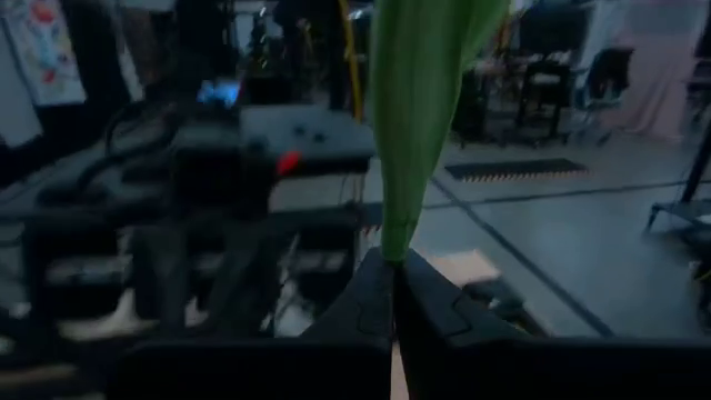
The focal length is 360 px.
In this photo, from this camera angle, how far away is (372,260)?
0.095 metres

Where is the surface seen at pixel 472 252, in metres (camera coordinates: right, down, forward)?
(0.205, 0.092, 0.647)

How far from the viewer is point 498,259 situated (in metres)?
2.161

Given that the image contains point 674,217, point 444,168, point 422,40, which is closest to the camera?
point 422,40

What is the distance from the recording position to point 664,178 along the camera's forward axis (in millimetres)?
3227

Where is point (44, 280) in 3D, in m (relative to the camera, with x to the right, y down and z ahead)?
(-0.187, 0.047, 0.213)

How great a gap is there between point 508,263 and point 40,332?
2.122m

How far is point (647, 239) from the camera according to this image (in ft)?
7.603

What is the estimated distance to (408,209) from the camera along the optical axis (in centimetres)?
9.7

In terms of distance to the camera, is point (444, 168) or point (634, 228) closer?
point (634, 228)

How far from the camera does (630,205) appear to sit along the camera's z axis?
277.3 centimetres

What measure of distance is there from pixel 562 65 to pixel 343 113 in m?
4.118

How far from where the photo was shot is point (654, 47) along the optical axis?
13.283 ft

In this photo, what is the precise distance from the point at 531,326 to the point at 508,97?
15.320 feet

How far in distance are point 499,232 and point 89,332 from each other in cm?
237.6

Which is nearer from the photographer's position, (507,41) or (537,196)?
(537,196)

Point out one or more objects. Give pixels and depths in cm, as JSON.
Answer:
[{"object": "stem", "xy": [413, 122], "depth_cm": 9.1}]

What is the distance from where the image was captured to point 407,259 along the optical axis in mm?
95
